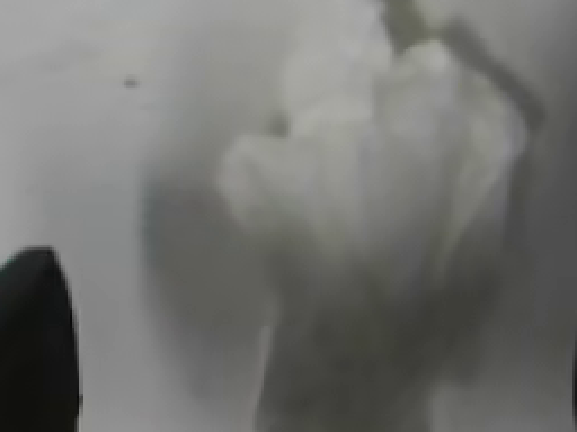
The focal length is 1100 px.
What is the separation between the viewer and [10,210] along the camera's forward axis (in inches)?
6.04

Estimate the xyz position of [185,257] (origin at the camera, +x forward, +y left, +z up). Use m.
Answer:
(0.152, 0.014, -0.006)

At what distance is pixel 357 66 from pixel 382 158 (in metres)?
0.011

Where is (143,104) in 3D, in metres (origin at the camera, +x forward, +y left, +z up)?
(0.142, 0.019, 0.014)

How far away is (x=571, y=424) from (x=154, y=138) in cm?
6.8

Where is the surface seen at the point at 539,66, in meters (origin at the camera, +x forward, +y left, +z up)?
(0.136, -0.031, 0.019)

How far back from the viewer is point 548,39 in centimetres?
13.5

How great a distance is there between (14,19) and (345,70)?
0.044 metres

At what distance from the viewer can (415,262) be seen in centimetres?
13.9

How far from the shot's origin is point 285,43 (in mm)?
137

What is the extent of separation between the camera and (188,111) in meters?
0.141

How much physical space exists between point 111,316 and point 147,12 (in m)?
0.045

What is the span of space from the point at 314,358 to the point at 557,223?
0.119ft

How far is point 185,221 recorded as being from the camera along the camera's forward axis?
0.149 meters

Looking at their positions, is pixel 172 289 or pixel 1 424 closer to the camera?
pixel 1 424

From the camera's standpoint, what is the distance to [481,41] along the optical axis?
0.445ft

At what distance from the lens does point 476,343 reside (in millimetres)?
150

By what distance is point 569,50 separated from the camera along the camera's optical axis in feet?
0.443
